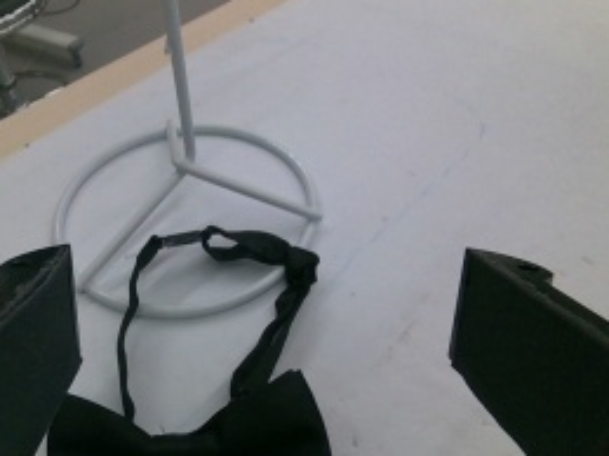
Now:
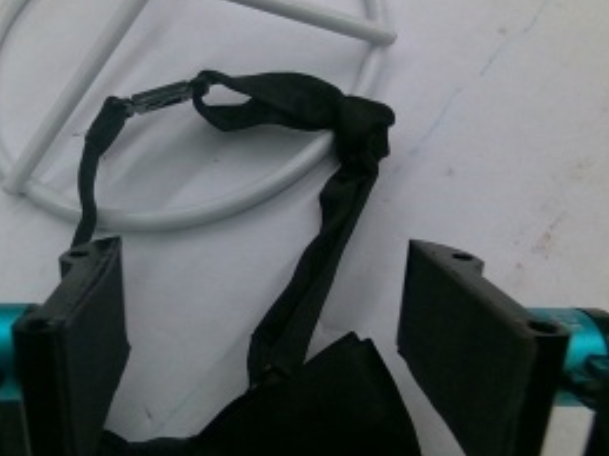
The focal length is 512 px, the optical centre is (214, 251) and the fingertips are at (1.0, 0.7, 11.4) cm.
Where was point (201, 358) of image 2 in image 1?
[198, 397]
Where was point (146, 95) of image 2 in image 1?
[174, 236]
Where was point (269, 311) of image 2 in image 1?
[242, 363]
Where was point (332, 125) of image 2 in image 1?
[284, 262]
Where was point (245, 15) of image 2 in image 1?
[234, 197]
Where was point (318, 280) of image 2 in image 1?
[272, 344]
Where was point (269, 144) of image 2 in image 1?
[246, 272]
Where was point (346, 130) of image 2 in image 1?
[292, 265]
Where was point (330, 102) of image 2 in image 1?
[283, 249]
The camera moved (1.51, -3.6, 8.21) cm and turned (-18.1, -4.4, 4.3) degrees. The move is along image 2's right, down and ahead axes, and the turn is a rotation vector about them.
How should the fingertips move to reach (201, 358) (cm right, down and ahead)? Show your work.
In image 1: (198, 397)
Lens distortion: small
With the camera's turn undone = (198, 397) rotated by (18.1, 4.4, -4.3) degrees = (242, 231)
Shift in y = 231 - 358 = -127 px
Pixels from centre = 231 - 251 = -20 px
Depth = (focal length · move down - pixels from centre · move ahead) / shift = (512 · (-3.6) - (-20) · 8.21) / (-127) = (-1843.2 - (-164.2)) / (-127) = -1679 / (-127) = 13.2 cm
Right of the camera = (x - centre x) · depth / focal length = (201 - 214) · 13.2 / 512 = -0.3 cm
Down from the camera = (y - centre y) · depth / focal length = (358 - 251) · 13.2 / 512 = 2.8 cm
Offset = (right, down, depth) - fingertips = (-0.3, 2.8, 13.2) - (1.0, 0.7, 11.4) = (-1.3, 2.1, 1.8) cm
Between the fingers? no
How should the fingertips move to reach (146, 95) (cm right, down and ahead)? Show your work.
In image 1: (174, 236)
Lens distortion: small
With the camera's turn undone = (174, 236) rotated by (18.1, 4.4, -4.3) degrees = (205, 69)
Shift in x = 205 - 146 = 59 px
Pixels from centre = 205 - 214 = -9 px
Depth = (focal length · move right - pixels from centre · move ahead) / shift = (512 · 1.51 - (-9) · 8.21) / 59 = (773.12 - (-73.89)) / 59 = 847.01 / 59 = 14.4 cm
Right of the camera = (x - centre x) · depth / focal length = (146 - 214) · 14.4 / 512 = -1.9 cm
Down from the camera = (y - centre y) · depth / focal length = (95 - 251) · 14.4 / 512 = -4.4 cm
Offset = (right, down, depth) - fingertips = (-1.9, -4.4, 14.4) - (1.0, 0.7, 11.4) = (-2.9, -5.1, 3.0) cm
Between the fingers? no
